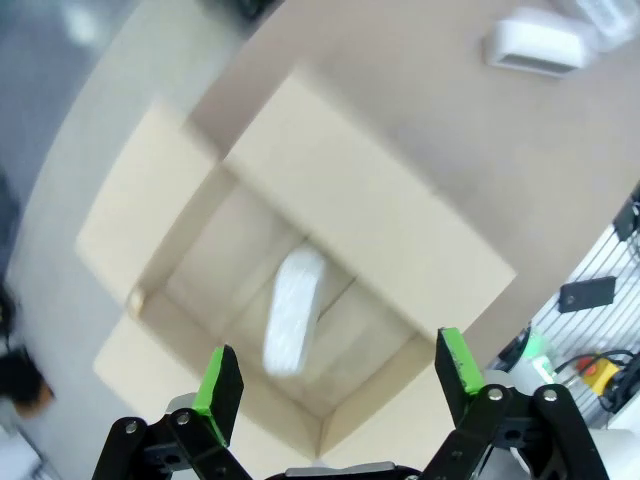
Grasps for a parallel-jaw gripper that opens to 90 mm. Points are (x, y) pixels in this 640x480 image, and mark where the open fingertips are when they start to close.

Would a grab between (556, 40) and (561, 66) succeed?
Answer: No

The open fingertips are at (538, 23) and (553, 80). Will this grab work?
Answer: Yes

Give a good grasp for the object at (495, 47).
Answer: [[536, 23], [540, 76]]

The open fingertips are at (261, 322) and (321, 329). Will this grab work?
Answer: Yes

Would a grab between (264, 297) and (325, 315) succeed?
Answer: Yes

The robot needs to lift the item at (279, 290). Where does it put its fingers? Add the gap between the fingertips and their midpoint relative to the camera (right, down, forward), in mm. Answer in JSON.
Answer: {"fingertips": [[267, 304], [321, 317]], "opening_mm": 75, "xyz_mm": [-32, 92, 482]}

